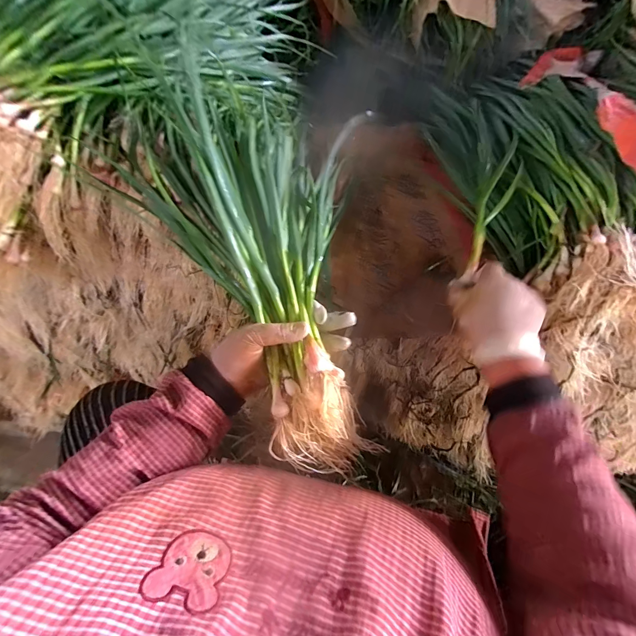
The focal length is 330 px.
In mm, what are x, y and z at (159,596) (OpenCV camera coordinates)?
(-98, 173, 207)

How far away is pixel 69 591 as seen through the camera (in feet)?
0.634

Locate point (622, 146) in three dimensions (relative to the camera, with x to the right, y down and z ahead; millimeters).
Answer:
(424, -239, 465)

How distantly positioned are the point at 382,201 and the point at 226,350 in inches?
14.84

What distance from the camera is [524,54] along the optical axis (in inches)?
28.73

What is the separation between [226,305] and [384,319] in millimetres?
278

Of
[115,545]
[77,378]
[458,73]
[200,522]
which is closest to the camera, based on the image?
[115,545]

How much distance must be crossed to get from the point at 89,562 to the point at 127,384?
0.327 meters

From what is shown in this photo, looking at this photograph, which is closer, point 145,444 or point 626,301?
point 145,444

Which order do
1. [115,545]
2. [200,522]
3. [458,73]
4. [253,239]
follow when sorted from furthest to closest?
[458,73]
[253,239]
[200,522]
[115,545]

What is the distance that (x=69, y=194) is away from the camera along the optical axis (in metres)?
0.467

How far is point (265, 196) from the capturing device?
1.337ft

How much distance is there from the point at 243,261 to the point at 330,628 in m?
0.302

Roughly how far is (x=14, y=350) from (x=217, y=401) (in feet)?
2.075

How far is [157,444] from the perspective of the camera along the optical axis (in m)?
0.325

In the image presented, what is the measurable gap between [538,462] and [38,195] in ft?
2.176

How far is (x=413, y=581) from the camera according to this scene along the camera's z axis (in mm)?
235

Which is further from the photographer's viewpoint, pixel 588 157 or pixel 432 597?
pixel 588 157

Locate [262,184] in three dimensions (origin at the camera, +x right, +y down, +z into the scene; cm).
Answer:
(-6.9, -16.5, 41.1)

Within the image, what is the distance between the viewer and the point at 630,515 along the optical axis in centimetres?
26.6

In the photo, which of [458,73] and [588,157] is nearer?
[588,157]

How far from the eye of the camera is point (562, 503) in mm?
271

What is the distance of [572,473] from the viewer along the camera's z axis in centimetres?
27.9
